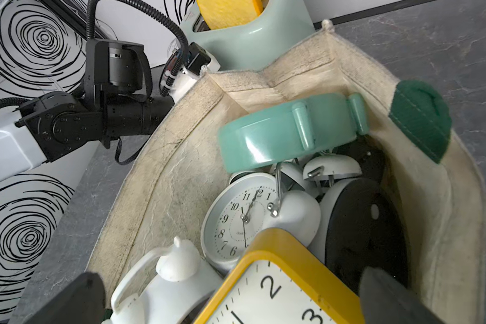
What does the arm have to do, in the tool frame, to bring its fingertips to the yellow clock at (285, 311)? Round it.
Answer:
right: 3 cm, down: 7 cm, forward: 3 cm
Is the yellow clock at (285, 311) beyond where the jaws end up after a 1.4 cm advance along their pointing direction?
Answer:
yes
